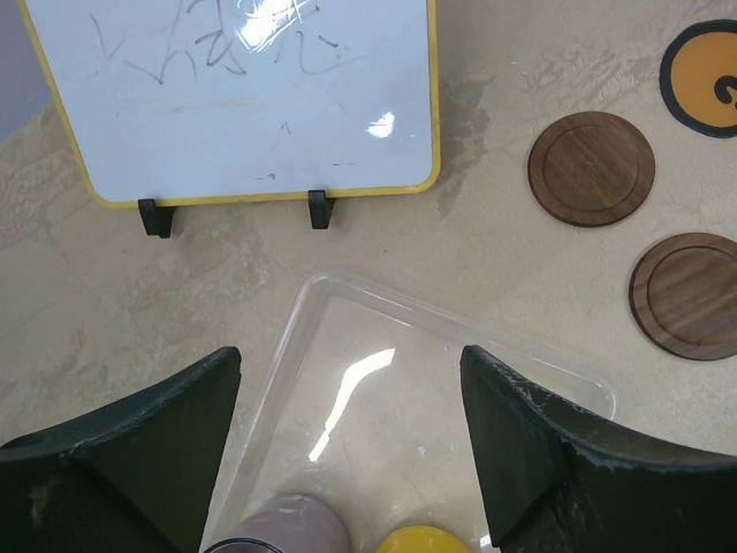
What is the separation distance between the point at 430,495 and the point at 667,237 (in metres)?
0.257

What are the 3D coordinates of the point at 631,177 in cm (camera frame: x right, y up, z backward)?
(19.1, 7.6, -33.0)

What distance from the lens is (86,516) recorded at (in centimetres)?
6.7

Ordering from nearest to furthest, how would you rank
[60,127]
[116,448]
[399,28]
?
[116,448], [399,28], [60,127]

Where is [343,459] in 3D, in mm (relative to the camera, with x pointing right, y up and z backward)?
(-24, -139, -348)

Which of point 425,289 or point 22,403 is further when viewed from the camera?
point 22,403

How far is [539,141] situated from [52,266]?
45.2 cm

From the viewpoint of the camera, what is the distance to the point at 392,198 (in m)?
0.367

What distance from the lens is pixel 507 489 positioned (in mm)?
99

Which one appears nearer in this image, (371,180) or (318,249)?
(371,180)

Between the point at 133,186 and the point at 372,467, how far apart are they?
0.988ft

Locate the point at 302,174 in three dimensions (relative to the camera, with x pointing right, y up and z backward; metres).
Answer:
(-0.056, 0.082, -0.347)

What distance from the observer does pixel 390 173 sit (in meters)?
0.337

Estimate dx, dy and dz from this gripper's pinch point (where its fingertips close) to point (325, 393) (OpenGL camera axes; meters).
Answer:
(-0.031, -0.065, -0.209)

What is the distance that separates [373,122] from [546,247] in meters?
0.159

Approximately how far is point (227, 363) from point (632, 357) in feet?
0.974

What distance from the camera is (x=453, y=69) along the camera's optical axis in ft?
1.220

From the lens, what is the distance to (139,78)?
333mm

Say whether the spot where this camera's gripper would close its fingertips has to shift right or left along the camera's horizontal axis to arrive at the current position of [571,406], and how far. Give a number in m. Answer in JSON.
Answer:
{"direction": "right", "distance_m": 0.050}

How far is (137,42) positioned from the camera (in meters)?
0.322

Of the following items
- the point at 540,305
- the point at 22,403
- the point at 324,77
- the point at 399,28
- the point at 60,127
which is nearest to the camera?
the point at 399,28

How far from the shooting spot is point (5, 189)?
0.444 meters

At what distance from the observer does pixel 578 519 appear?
0.066 m

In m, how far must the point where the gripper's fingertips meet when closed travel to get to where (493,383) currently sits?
0.054

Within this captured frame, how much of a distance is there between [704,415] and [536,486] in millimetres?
304

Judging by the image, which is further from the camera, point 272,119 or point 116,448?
point 272,119

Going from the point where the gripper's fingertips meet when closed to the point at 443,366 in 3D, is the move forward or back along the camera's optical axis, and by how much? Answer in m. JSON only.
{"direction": "forward", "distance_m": 0.195}
